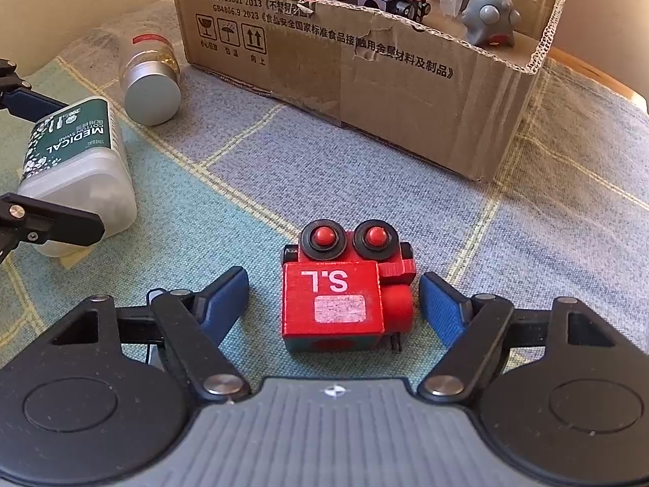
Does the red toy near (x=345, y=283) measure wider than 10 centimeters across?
Nope.

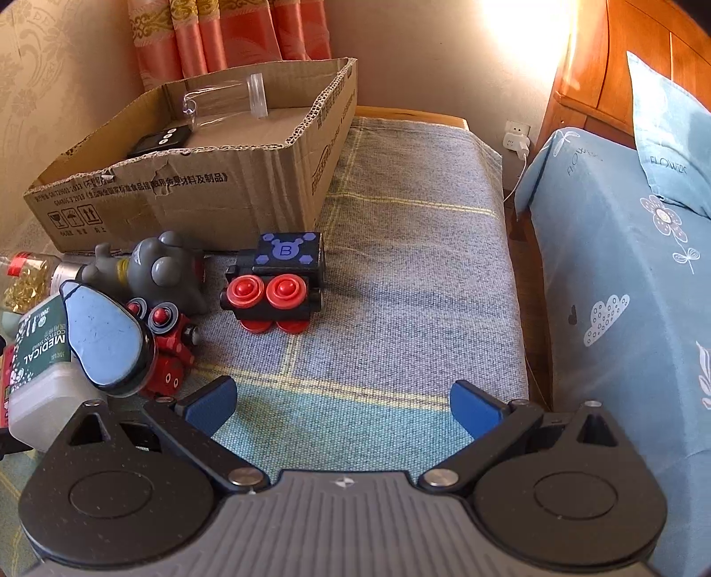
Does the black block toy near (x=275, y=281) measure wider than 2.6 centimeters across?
Yep.

